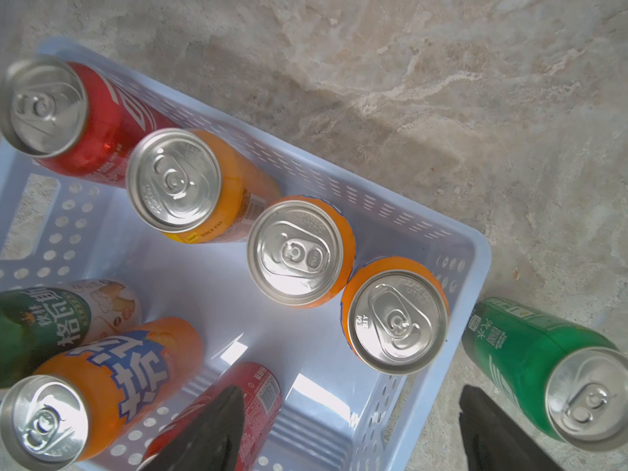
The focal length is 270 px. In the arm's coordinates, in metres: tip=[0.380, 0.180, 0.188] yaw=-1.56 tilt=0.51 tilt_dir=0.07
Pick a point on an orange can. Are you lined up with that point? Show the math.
Orange can: at (393, 298)
Going straight down, the gripper lands at: (356, 346)
Gap right in the picture ≈ 0.021 m
Gap up in the picture ≈ 0.025 m
Picture right, in the arm's axes = (cos(yaw), sin(yaw)) = (cos(-1.56), sin(-1.56)) = (0.011, -1.000)
Picture up, in the arm's axes = (-sin(yaw), cos(yaw)) = (1.000, 0.011)
Move = gap right × picture right + gap up × picture up = 0.021 × (0.011, -1.000) + 0.025 × (1.000, 0.011) = (0.025, -0.021) m
New position = tip + move = (0.380, 0.180) + (0.025, -0.021) = (0.405, 0.159) m
Length of the move = √(0.025² + (-0.021)²) = 0.033 m
Lined up (within 0.02 m)? 0.033 ≥ 0.02, so no
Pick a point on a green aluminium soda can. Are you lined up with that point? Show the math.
Green aluminium soda can: at (576, 387)
Going straight down, the gripper lands at: (356, 346)
Gap right in the picture ≈ 0.123 m
Gap up in the picture ≈ -0.019 m
Picture right, in the arm's axes = (cos(yaw), sin(yaw)) = (cos(-1.56), sin(-1.56)) = (0.011, -1.000)
Picture up, in the arm's axes = (-sin(yaw), cos(yaw)) = (1.000, 0.011)
Move = gap right × picture right + gap up × picture up = 0.123 × (0.011, -1.000) + (-0.019) × (1.000, 0.011) = (-0.018, -0.123) m
New position = tip + move = (0.380, 0.180) + (-0.018, -0.123) = (0.362, 0.057) m
Length of the move = √((-0.018)² + (-0.123)²) = 0.124 m
Lined up (within 0.02 m)? 0.124 ≥ 0.02, so no
